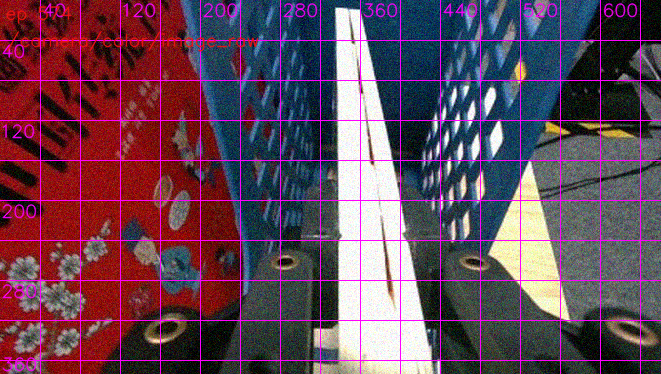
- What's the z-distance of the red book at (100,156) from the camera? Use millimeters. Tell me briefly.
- Roughly 104 mm from the viewpoint.
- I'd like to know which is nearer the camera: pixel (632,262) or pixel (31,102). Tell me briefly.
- Looks like pixel (31,102).
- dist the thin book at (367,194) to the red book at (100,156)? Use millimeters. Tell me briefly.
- ~83 mm
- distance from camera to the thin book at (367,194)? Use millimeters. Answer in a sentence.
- The depth is 89 mm.
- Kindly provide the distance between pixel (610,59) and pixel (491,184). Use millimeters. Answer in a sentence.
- It comes to 1224 mm.
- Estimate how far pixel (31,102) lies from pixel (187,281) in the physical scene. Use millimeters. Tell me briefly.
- Just about 85 mm.
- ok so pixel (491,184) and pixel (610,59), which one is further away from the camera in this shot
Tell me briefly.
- Farther: pixel (610,59)
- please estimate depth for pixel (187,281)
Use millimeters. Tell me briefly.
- Looks like 142 mm.
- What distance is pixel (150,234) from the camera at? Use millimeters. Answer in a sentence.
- I'd say 123 mm.
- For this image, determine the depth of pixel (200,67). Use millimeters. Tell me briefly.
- Approximately 84 mm.
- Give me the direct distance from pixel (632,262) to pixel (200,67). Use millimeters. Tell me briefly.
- approx 1091 mm
